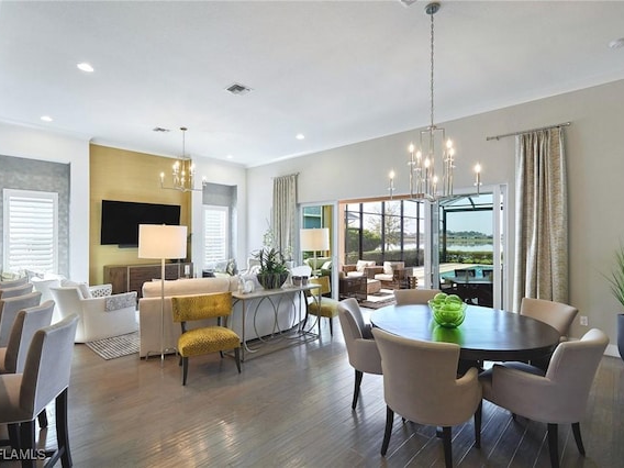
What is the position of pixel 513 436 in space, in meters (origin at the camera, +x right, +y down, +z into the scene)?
(1.48, 1.48, 2.43)

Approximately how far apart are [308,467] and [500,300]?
152 inches

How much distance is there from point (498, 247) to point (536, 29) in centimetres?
281

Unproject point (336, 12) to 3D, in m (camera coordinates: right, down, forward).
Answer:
(0.21, -1.85, 2.81)

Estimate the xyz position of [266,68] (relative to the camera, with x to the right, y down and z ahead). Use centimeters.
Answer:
(-51, -186, 381)

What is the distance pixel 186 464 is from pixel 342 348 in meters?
2.47

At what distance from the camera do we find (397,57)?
3536mm

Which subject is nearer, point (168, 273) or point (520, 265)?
point (520, 265)

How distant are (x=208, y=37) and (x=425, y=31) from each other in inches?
79.9

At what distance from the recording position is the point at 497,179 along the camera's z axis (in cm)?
479

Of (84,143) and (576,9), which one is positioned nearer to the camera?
(576,9)

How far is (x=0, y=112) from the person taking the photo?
531cm

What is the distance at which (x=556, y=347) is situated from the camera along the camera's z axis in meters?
2.11

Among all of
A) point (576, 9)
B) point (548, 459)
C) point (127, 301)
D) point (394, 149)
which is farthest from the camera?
point (394, 149)

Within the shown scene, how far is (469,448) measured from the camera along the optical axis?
2.30m

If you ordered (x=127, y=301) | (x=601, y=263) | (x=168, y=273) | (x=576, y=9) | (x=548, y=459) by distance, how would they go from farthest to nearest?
(x=168, y=273) → (x=127, y=301) → (x=601, y=263) → (x=576, y=9) → (x=548, y=459)

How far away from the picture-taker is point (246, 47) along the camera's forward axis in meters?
3.38

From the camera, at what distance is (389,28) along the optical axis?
303cm

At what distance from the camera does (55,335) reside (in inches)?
77.0

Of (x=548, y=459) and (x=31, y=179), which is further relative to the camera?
(x=31, y=179)

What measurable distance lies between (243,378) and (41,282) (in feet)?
12.7

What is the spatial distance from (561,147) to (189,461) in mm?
5115

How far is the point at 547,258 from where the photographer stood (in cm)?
428
